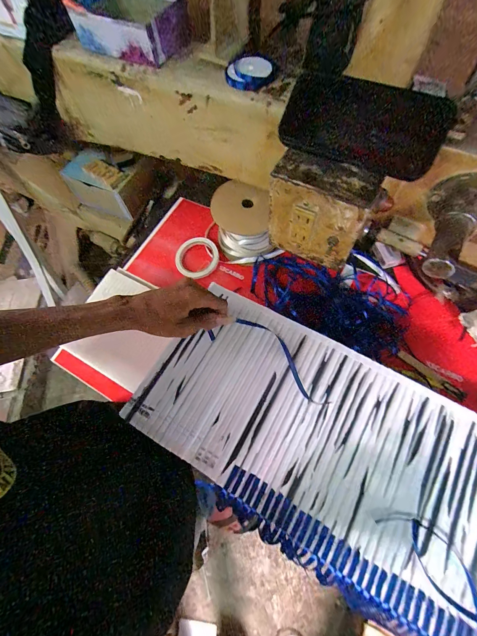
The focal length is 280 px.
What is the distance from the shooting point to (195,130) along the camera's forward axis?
459 millimetres

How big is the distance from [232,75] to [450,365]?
0.590 meters

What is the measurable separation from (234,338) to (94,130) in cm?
54.1

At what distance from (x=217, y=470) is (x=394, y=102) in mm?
464

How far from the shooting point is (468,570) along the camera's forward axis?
0.951 feet

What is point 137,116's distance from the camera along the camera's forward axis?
0.483 metres

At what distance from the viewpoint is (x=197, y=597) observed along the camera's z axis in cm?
101.8

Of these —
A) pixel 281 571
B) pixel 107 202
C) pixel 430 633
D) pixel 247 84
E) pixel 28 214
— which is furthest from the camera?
pixel 28 214

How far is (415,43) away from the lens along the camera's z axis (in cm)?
27.1

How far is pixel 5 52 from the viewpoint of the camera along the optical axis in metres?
0.507

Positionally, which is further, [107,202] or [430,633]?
[107,202]

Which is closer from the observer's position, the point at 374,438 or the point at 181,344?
the point at 374,438

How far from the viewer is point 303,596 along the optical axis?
1000mm

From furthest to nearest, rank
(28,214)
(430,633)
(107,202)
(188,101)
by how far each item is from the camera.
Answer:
(28,214) → (107,202) → (188,101) → (430,633)

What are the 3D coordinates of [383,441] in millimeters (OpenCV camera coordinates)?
(176, 149, 337)

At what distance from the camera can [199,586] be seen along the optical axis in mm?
1030

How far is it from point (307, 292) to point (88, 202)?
2.682ft

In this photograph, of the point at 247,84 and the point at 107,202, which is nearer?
the point at 247,84

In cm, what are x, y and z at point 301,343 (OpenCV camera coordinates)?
(8.8, 3.6, 39.0)

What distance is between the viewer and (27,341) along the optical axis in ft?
1.091

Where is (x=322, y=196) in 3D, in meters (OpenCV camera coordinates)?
(0.096, -0.138, 0.318)

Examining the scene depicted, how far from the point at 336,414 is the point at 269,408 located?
8.4 centimetres

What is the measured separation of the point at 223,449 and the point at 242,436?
29 millimetres
